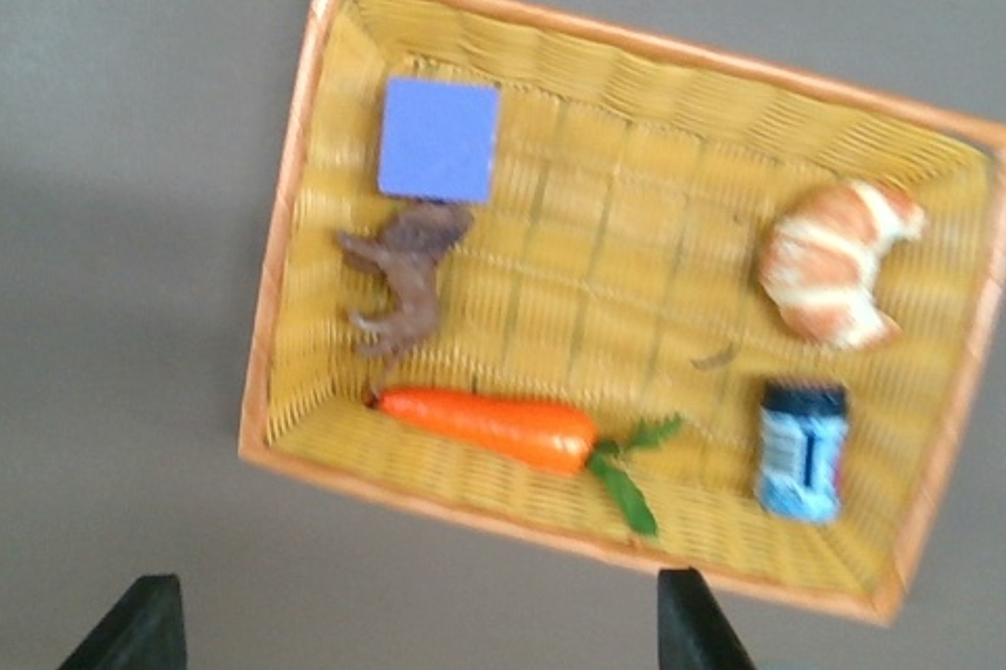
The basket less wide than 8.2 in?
no

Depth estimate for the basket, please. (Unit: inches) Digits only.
19.7

